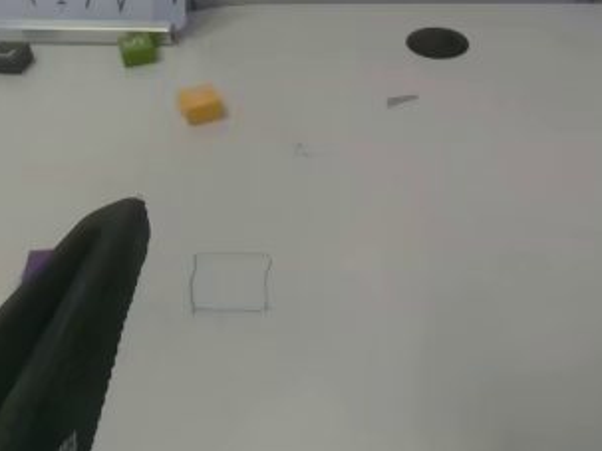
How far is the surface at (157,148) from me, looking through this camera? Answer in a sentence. The distance between the lens and the surface at (157,148) is 51.4cm.
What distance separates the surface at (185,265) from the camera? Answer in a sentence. Looking through the camera, the surface at (185,265) is about 42.3cm away.
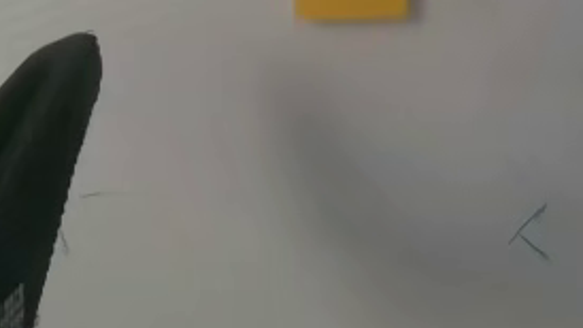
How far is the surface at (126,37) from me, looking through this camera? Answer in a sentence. The distance between the lens and the surface at (126,37) is 20.0cm.
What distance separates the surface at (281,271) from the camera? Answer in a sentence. Looking through the camera, the surface at (281,271) is about 22.5cm away.
